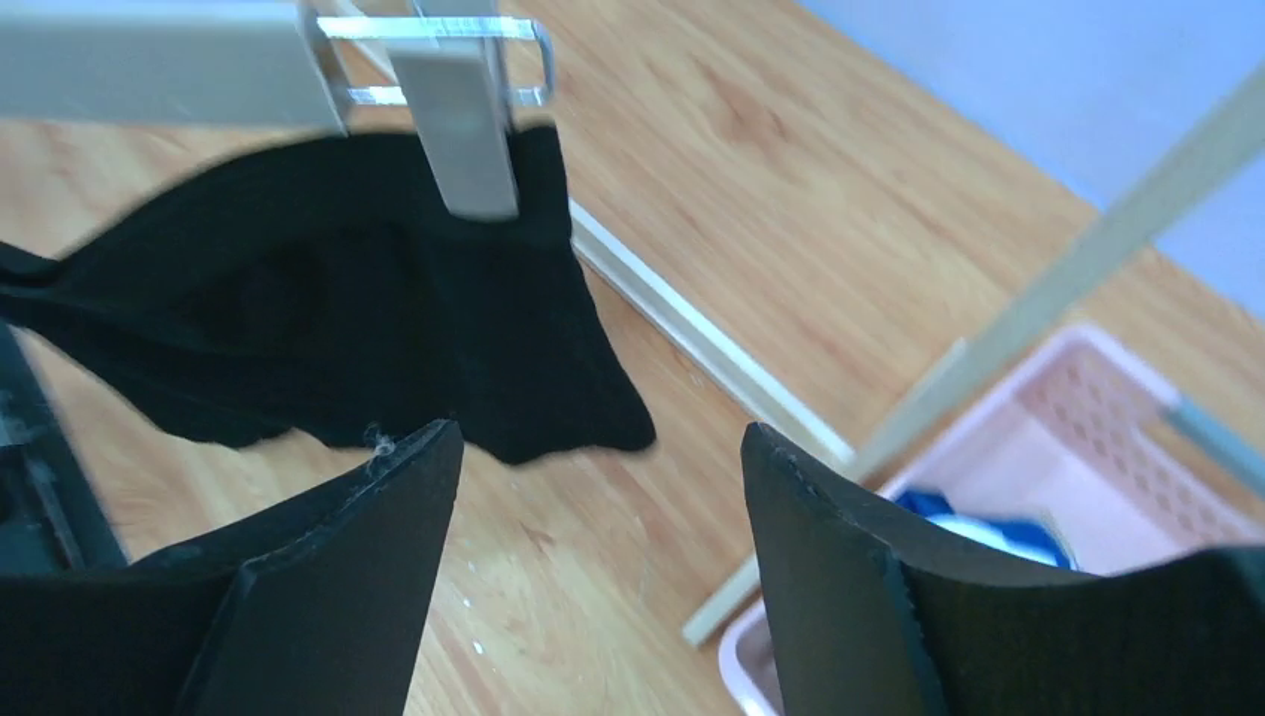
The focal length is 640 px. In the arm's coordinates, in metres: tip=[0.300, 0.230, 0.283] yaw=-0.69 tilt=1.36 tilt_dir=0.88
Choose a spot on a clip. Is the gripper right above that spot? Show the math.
Clip: at (470, 134)
Going straight down, the gripper lands at: (612, 596)
Error right in the image ≈ -0.032 m
Error up in the image ≈ 0.066 m
Image right, in the arm's axes = (cos(yaw), sin(yaw)) = (cos(-0.69), sin(-0.69)) = (0.771, -0.637)
Image up, in the arm's axes = (-sin(yaw), cos(yaw)) = (0.637, 0.771)
Move = error right * image right + error up * image up = -0.032 * (0.771, -0.637) + 0.066 * (0.637, 0.771) = (0.017, 0.071) m
Goal = tip + move = (0.300, 0.230) + (0.017, 0.071) = (0.317, 0.301) m
Length of the move = sqrt(0.017^2 + 0.071^2) = 0.073 m
Lined up (within 0.02 m)? 0.073 >= 0.02, so no
